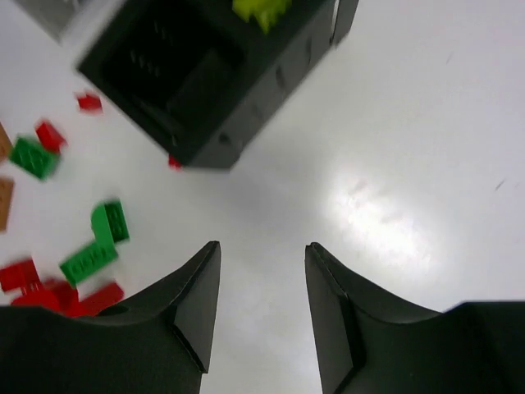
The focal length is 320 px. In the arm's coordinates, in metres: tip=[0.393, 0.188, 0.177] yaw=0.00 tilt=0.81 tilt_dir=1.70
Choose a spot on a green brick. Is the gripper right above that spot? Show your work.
Green brick: at (95, 256)
Spot straight below the gripper: (288, 210)
Error right in the image ≈ -0.218 m
Error up in the image ≈ -0.054 m
Image right, in the arm's axes = (cos(yaw), sin(yaw)) = (cos(0.00), sin(0.00)) = (1.000, 0.000)
Image up, in the arm's axes = (-sin(yaw), cos(yaw)) = (0.000, 1.000)
Move = error right * image right + error up * image up = -0.218 * (1.000, 0.000) + (-0.054) * (0.000, 1.000) = (-0.218, -0.054) m
Goal = tip + move = (0.393, 0.188) + (-0.218, -0.054) = (0.175, 0.134) m
Distance to move = sqrt((-0.218)^2 + (-0.054)^2) = 0.225 m
Lined up (within 0.02 m)? 0.225 >= 0.02, so no
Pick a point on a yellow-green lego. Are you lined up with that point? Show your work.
Yellow-green lego: at (267, 11)
Spot straight below the gripper: (288, 210)
Error right in the image ≈ -0.013 m
Error up in the image ≈ 0.167 m
Image right, in the arm's axes = (cos(yaw), sin(yaw)) = (cos(0.00), sin(0.00)) = (1.000, 0.000)
Image up, in the arm's axes = (-sin(yaw), cos(yaw)) = (0.000, 1.000)
Move = error right * image right + error up * image up = -0.013 * (1.000, 0.000) + 0.167 * (0.000, 1.000) = (-0.013, 0.167) m
Goal = tip + move = (0.393, 0.188) + (-0.013, 0.167) = (0.380, 0.355) m
Distance to move = sqrt((-0.013)^2 + 0.167^2) = 0.168 m
Lined up (within 0.02 m)? 0.168 >= 0.02, so no
